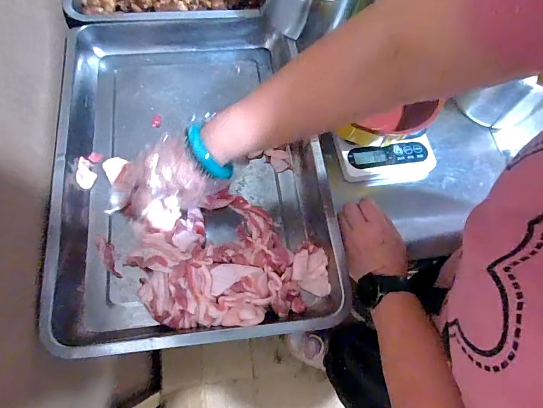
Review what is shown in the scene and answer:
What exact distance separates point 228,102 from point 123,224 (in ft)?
0.84

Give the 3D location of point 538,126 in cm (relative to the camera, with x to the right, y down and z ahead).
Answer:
(40.4, -11.7, 55.9)

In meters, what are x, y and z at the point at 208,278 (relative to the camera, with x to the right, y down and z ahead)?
(-0.074, 0.086, 0.394)

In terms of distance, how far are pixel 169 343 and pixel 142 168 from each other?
0.20m

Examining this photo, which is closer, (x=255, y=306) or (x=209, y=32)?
(x=255, y=306)

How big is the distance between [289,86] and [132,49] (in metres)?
0.37

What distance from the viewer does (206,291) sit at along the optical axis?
38.9cm

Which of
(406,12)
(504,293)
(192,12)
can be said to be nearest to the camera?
(504,293)

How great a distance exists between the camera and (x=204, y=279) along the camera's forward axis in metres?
0.39

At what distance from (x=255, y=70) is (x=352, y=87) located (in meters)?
0.32

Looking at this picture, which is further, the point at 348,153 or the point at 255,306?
the point at 348,153

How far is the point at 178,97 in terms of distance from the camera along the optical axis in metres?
0.56

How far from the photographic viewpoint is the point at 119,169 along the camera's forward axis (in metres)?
0.47

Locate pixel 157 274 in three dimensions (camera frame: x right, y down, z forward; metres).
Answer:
(-0.134, 0.083, 0.398)

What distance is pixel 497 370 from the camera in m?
0.20

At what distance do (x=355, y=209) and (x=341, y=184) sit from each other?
0.233 ft

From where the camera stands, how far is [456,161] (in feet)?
1.80

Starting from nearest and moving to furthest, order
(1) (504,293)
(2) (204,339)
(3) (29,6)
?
1. (1) (504,293)
2. (2) (204,339)
3. (3) (29,6)

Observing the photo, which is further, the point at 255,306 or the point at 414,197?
the point at 414,197

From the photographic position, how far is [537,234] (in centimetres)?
23.5

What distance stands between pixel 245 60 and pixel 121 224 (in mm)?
342

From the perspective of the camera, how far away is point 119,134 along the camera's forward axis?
1.670 feet

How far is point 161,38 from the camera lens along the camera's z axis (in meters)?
0.57
